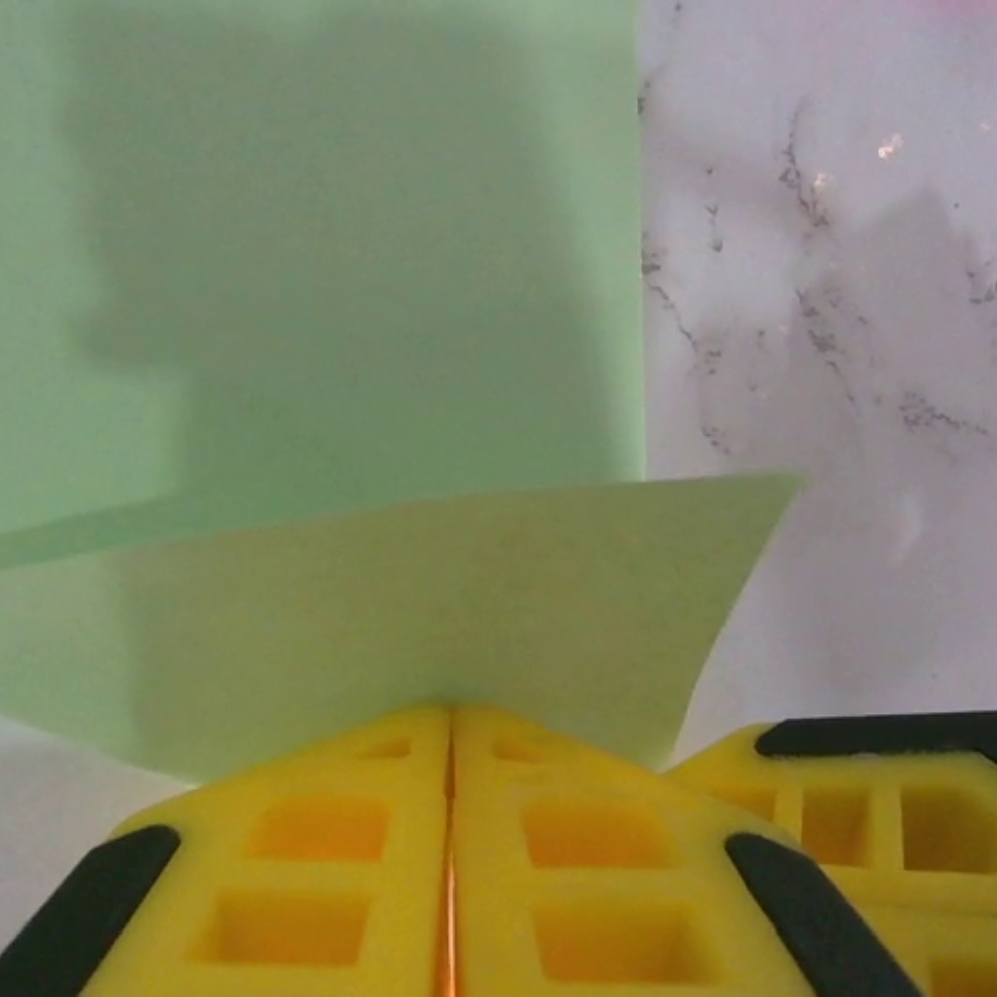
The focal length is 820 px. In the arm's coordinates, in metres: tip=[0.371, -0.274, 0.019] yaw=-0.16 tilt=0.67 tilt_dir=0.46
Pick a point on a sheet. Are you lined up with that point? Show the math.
Sheet: pixel (406, 603)
Going straight down, the gripper lands at: (423, 727)
Offset right in the picture ≈ -0.007 m
Offset up in the picture ≈ 0.020 m
Picture right, in the arm's axes = (cos(yaw), sin(yaw)) = (cos(-0.16), sin(-0.16)) = (0.987, -0.159)
Picture up, in the arm's axes = (-sin(yaw), cos(yaw)) = (0.159, 0.987)
Move = offset right × picture right + offset up × picture up = -0.007 × (0.987, -0.159) + 0.020 × (0.159, 0.987) = (-0.004, 0.021) m
New position = tip + move = (0.371, -0.274) + (-0.004, 0.021) = (0.367, -0.253) m
Length of the move = √((-0.004)² + 0.021²) = 0.021 m
Lined up (within 0.02 m)? 0.021 ≥ 0.02, so no
